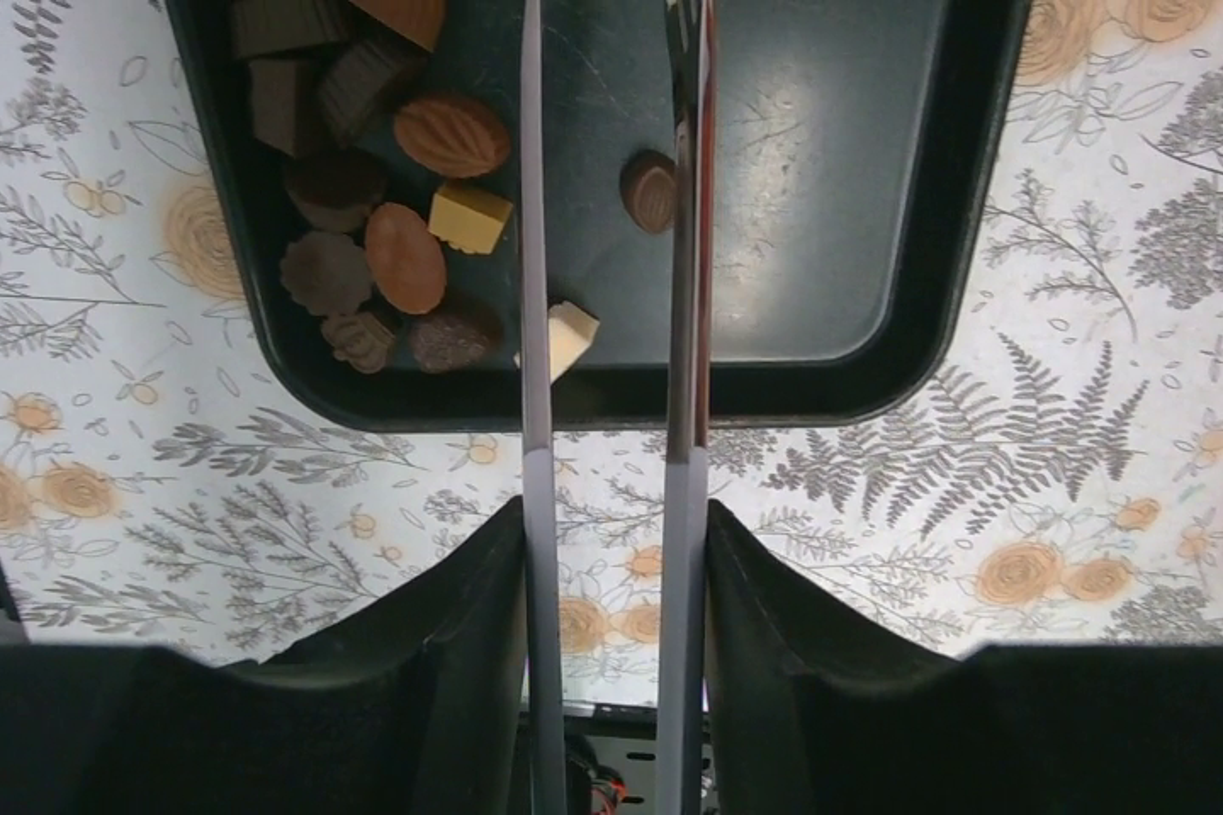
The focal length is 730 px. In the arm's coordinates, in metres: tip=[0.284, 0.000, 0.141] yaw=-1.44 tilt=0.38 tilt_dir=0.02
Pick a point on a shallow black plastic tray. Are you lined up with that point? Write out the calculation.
Shallow black plastic tray: pixel (862, 80)
Spot straight below the gripper: (607, 291)
Gap right in the picture ≈ 0.082 m
Gap up in the picture ≈ 0.071 m
Picture right, in the arm's axes = (cos(yaw), sin(yaw)) = (cos(-1.44), sin(-1.44)) = (0.130, -0.991)
Picture up, in the arm's axes = (-sin(yaw), cos(yaw)) = (0.991, 0.130)
Move = gap right × picture right + gap up × picture up = 0.082 × (0.130, -0.991) + 0.071 × (0.991, 0.130) = (0.081, -0.072) m
Target = tip + move = (0.284, 0.000) + (0.081, -0.072) = (0.365, -0.072) m
Distance to move = √(0.081² + (-0.072)²) = 0.108 m
Lined up (within 0.02 m)? 0.108 ≥ 0.02, so no
